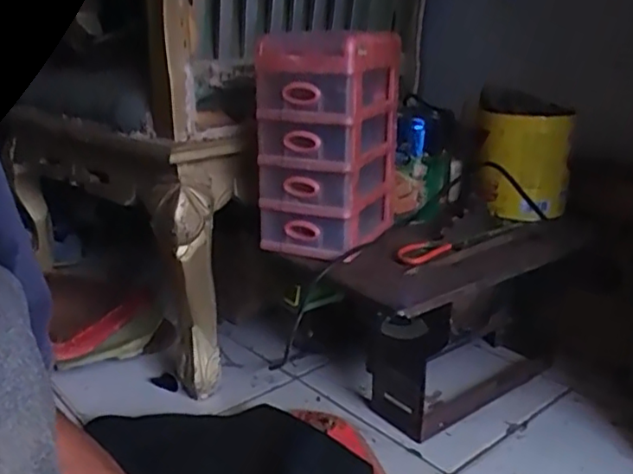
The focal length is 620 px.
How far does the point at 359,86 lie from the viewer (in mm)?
689

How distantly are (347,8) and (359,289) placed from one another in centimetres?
44.6

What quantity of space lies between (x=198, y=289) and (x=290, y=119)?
0.272m

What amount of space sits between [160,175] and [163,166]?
0.045 ft

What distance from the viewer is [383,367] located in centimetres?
83.5

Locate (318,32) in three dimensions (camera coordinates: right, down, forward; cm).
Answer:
(0.3, -29.7, 90.2)

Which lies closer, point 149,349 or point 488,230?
point 488,230

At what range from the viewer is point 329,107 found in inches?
27.55

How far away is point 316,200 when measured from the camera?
0.747 meters

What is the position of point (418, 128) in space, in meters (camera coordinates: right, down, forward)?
(0.139, -0.147, 0.842)

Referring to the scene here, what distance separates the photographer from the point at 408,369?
0.800 m

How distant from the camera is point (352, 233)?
0.755 m

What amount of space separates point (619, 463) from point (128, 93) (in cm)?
78.9

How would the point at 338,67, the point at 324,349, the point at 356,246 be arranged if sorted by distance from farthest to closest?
the point at 324,349, the point at 356,246, the point at 338,67

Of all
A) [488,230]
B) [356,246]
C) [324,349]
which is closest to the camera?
[356,246]

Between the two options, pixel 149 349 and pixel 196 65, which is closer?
pixel 196 65

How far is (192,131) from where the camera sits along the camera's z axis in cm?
77.9

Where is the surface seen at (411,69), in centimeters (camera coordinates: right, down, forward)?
(14.5, -25.7, 95.3)

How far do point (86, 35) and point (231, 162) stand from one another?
30.1 cm

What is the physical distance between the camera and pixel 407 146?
852 mm

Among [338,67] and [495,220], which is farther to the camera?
[495,220]

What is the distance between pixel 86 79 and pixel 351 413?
0.611 m

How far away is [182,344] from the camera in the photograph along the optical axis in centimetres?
89.3
